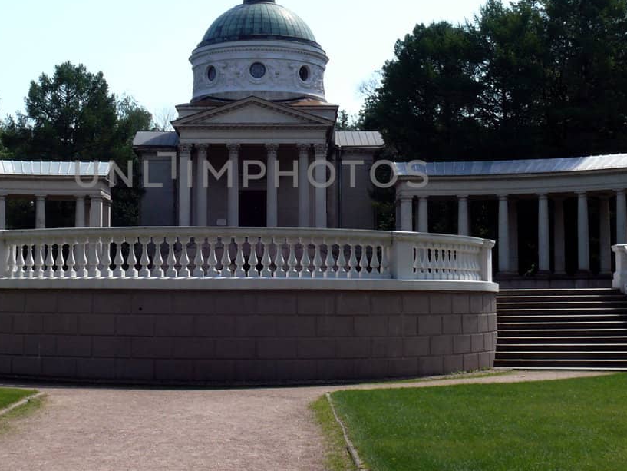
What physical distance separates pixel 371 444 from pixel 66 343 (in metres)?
9.18

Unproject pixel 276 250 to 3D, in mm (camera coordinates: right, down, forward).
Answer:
(-687, 267, 20547)

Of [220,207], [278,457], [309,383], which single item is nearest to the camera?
[278,457]

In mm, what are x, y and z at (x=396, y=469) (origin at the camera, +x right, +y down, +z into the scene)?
(829, 2358, 11400)

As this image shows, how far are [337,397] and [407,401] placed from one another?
1.30m

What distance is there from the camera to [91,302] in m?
20.4

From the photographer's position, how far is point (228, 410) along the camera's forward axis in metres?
16.3

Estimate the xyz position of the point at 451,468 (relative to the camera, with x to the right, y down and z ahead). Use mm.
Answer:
(1369, 2310, 11280)

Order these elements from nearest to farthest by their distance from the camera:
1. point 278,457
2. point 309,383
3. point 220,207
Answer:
point 278,457
point 309,383
point 220,207

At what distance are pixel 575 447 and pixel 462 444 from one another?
4.02 feet

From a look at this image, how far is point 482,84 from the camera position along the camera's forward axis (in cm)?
7112

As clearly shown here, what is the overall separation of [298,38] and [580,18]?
58.7ft

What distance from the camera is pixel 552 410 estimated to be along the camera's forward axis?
594 inches

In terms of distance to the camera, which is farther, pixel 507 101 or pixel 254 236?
pixel 507 101

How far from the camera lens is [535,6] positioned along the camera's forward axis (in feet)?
244

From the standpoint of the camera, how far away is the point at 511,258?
188 feet

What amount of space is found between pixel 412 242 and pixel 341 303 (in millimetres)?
1897

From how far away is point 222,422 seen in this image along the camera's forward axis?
15170 millimetres

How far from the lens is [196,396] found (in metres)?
18.1

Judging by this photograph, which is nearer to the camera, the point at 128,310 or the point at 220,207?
the point at 128,310

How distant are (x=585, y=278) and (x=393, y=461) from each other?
43.2 meters

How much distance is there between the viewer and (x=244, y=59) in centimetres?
7118
